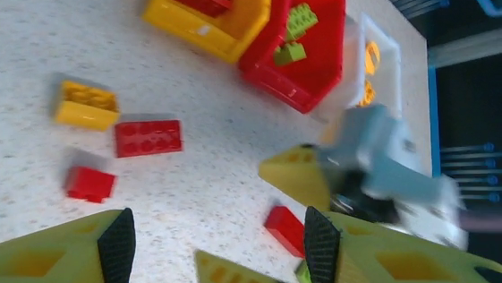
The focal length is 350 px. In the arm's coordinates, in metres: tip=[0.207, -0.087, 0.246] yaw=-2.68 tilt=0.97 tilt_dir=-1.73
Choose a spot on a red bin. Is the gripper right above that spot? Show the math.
Red bin: at (283, 83)
Going straight down, the gripper lands at: (25, 204)
Offset right in the image ≈ 0.261 m
Offset up in the image ≈ 0.143 m
Image right, in the arm's axes = (cos(yaw), sin(yaw)) = (cos(-2.68), sin(-2.68)) = (-0.895, -0.445)
Image up, in the arm's axes = (-sin(yaw), cos(yaw)) = (0.445, -0.895)
Move = offset right · image right + offset up · image up = 0.261 · (-0.895, -0.445) + 0.143 · (0.445, -0.895) = (-0.170, -0.244) m
New position = tip + move = (0.207, -0.087) + (-0.170, -0.244) = (0.037, -0.331) m
Length of the move = √((-0.170)² + (-0.244)²) = 0.297 m
Lined up (within 0.02 m)? 0.297 ≥ 0.02, so no
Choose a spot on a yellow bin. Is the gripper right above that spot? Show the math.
Yellow bin: at (193, 25)
Going straight down, the gripper lands at: (25, 204)
Offset right in the image ≈ 0.126 m
Offset up in the image ≈ 0.179 m
Image right, in the arm's axes = (cos(yaw), sin(yaw)) = (cos(-2.68), sin(-2.68)) = (-0.895, -0.445)
Image up, in the arm's axes = (-sin(yaw), cos(yaw)) = (0.445, -0.895)
Move = offset right · image right + offset up · image up = 0.126 · (-0.895, -0.445) + 0.179 · (0.445, -0.895) = (-0.033, -0.216) m
New position = tip + move = (0.207, -0.087) + (-0.033, -0.216) = (0.174, -0.303) m
Length of the move = √((-0.033)² + (-0.216)²) = 0.219 m
Lined up (within 0.02 m)? 0.219 ≥ 0.02, so no
